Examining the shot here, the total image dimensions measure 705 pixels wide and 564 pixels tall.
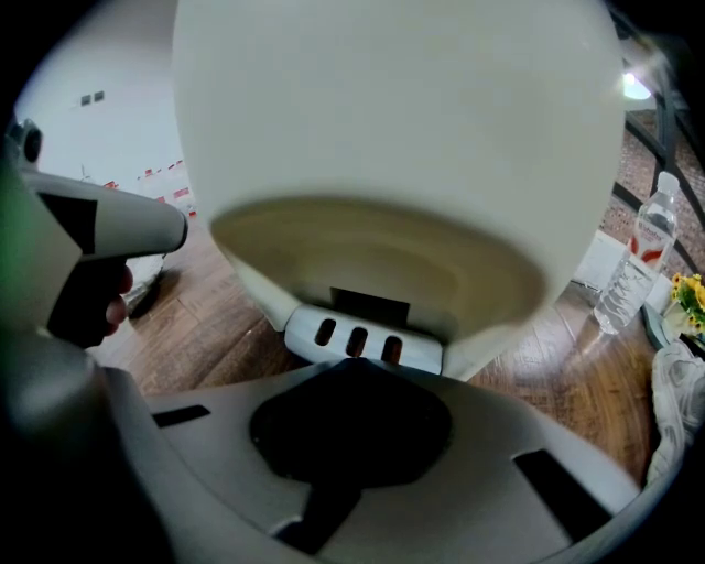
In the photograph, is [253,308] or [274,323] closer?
[274,323]

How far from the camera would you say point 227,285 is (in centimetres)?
19.9

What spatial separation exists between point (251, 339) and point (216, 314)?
70mm

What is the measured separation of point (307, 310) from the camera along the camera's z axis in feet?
0.408

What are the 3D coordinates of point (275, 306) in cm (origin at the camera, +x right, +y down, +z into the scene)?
(-6.0, 2.1, 12.2)

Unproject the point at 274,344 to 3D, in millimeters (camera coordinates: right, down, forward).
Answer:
(-66, 54, 127)

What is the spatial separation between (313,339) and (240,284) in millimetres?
153

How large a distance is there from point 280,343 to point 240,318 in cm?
6.0

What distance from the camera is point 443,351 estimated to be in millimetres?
108

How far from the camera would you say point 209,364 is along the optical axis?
0.349ft

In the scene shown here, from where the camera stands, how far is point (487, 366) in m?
0.101

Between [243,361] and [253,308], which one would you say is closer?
[243,361]

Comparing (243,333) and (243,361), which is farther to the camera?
(243,333)

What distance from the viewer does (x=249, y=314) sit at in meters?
0.155

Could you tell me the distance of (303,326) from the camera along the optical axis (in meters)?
0.120

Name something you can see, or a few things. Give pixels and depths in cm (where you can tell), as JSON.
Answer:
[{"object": "grey foot pedal", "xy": [358, 339], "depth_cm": 11.6}, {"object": "bin", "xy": [386, 111]}]

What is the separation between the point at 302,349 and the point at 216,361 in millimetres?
79

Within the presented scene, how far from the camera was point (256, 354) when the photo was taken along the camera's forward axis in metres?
0.118
